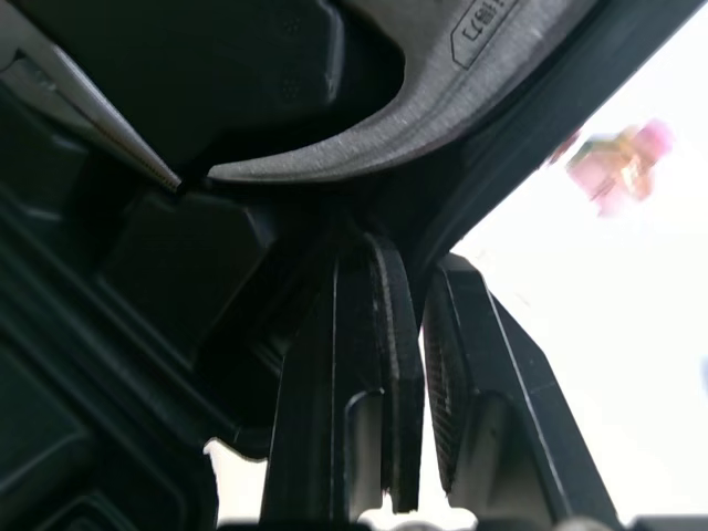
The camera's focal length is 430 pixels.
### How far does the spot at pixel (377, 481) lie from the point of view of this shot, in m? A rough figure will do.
The depth is 0.06 m.

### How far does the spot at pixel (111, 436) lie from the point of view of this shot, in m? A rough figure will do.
The depth is 0.09 m.

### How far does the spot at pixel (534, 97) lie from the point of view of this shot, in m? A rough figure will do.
The depth is 0.06 m.

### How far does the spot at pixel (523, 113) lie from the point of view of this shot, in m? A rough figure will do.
The depth is 0.06 m.

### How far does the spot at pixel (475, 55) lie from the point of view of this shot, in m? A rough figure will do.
The depth is 0.06 m.

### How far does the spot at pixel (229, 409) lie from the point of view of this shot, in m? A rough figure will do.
The depth is 0.10 m.

